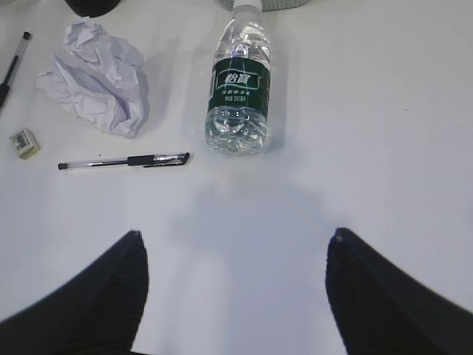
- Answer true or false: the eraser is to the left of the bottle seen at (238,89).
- True.
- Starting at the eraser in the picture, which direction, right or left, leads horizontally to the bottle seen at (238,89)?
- Right.
